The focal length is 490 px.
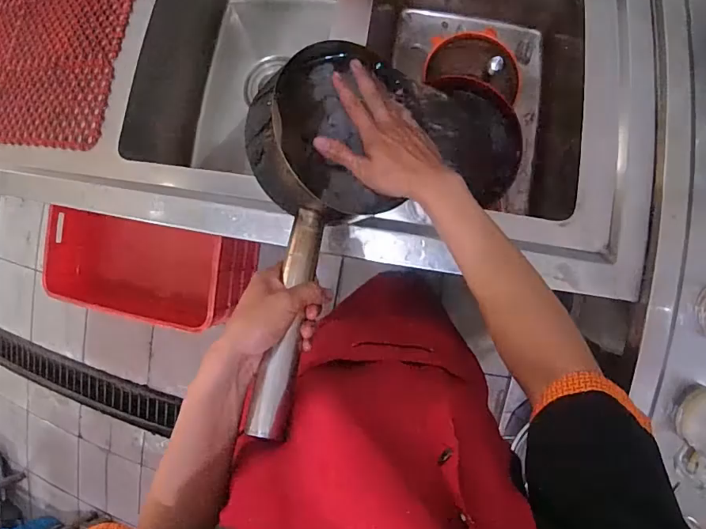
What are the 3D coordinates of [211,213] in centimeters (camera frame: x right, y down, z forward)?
(-19.4, -6.9, 64.7)

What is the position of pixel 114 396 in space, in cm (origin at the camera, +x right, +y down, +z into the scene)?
(-86.4, 50.0, 158.8)

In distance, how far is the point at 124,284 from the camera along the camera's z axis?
1.348 m

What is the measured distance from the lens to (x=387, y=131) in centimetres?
51.3

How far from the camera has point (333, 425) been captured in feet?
1.201

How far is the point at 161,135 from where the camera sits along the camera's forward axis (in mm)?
763

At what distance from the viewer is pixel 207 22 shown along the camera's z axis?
2.601 feet

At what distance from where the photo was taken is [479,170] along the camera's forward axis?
0.762 m

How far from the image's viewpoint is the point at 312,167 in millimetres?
559

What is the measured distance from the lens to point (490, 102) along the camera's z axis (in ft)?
2.518

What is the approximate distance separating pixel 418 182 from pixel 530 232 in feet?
0.668

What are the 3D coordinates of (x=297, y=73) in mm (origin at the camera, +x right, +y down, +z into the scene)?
(-65, -225, 543)

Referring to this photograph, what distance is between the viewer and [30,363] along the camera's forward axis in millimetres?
1640

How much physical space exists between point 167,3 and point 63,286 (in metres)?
1.027

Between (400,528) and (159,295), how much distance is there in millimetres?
1283
